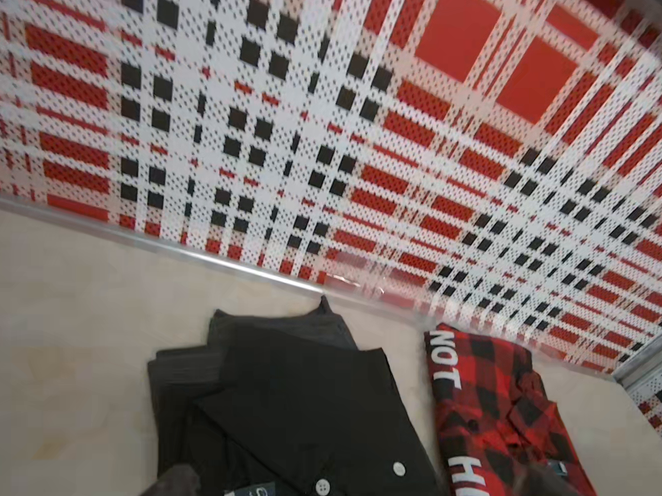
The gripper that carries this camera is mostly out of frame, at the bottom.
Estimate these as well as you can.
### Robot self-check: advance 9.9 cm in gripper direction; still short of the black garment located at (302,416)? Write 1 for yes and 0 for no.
1

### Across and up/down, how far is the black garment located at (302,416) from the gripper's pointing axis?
Left by 5.0 cm and down by 15.8 cm.

